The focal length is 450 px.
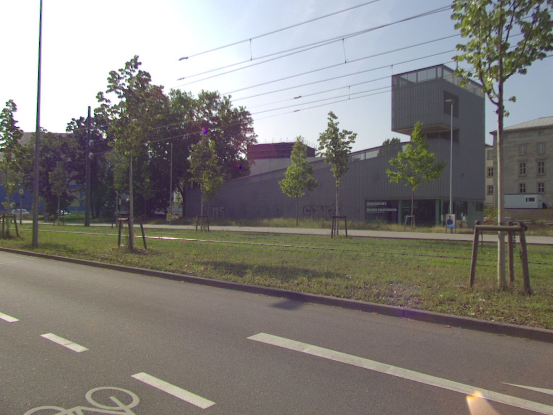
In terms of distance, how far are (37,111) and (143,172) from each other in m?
43.8

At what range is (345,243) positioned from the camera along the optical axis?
17.3 m

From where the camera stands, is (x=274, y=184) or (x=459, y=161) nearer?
(x=459, y=161)

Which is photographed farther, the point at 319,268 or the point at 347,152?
the point at 347,152

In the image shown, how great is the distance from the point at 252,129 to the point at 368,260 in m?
66.6

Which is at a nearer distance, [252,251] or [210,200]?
[252,251]

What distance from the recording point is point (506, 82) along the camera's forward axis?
684cm

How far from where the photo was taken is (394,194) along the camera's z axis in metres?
40.4

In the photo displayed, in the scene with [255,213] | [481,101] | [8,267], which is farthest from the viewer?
[255,213]

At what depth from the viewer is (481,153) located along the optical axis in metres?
43.4

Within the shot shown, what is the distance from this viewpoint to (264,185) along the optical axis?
5224 centimetres

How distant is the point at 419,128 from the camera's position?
34265 millimetres

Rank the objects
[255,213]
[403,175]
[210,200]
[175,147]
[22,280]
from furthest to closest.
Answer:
1. [175,147]
2. [255,213]
3. [210,200]
4. [403,175]
5. [22,280]

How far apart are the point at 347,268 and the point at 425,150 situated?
2677cm

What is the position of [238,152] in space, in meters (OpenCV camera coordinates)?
(-6.10, -8.76, 73.86)

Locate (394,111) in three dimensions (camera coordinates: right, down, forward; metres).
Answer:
(10.50, -8.38, 40.55)

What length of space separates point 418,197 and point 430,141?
4635 millimetres

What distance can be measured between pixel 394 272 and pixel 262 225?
3351cm

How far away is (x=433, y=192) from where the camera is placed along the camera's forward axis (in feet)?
124

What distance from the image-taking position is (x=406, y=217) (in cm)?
3397

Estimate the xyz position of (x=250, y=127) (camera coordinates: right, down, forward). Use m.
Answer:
(-4.40, -12.87, 75.60)

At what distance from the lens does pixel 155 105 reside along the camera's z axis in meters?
14.0

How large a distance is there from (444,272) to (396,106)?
33853 mm
